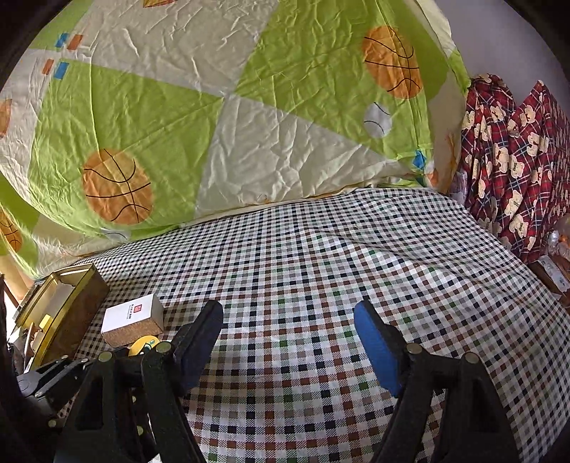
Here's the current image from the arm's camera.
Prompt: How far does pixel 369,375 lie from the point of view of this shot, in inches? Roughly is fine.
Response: approx. 5 inches

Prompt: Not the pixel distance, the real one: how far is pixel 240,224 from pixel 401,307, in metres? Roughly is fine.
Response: approx. 0.27 metres

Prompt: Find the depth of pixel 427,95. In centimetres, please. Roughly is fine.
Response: approx. 29 centimetres

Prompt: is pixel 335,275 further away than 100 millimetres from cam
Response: yep

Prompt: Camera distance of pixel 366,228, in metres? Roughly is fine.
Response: approx. 0.29 metres

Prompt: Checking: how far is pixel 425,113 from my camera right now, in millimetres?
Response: approx. 302 millimetres

